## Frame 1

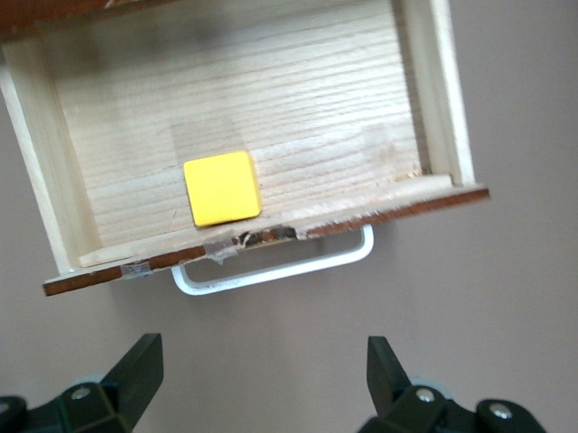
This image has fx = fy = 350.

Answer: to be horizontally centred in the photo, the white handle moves right.
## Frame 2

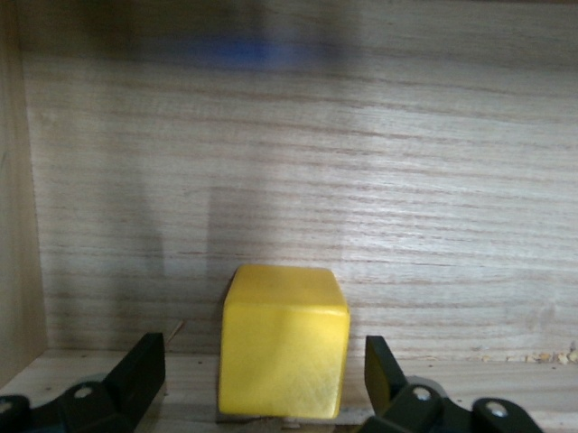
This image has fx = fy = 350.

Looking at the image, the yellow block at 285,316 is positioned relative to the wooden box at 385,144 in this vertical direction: down.
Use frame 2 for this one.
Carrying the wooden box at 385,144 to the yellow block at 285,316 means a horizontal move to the left in the frame.
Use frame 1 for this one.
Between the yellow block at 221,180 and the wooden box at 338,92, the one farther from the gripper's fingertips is the wooden box.
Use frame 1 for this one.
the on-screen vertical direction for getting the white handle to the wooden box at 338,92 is up
